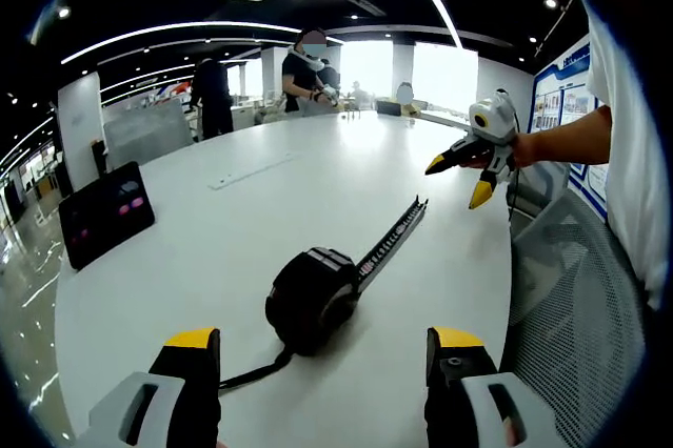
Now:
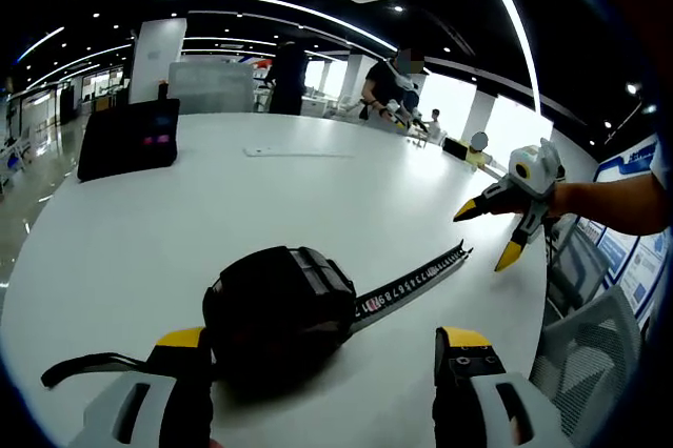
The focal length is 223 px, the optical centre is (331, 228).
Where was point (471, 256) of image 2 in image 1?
[428, 205]
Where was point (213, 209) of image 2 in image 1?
[214, 247]
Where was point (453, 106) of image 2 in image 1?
[375, 67]
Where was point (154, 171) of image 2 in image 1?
[141, 235]
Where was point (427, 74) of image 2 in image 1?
[340, 44]
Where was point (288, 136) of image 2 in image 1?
[238, 156]
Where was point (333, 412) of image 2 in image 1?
[373, 349]
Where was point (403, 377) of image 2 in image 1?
[409, 309]
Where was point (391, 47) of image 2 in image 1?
[299, 31]
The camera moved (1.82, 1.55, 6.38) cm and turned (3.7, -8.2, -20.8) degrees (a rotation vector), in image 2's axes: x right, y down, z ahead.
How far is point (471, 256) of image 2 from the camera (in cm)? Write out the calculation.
In image 1: (428, 205)
Lens distortion: too large to triangulate
Estimated depth ≈ 31.7 cm
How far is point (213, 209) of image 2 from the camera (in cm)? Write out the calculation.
In image 1: (214, 247)
Lens distortion: too large to triangulate
Estimated depth ≈ 25.4 cm
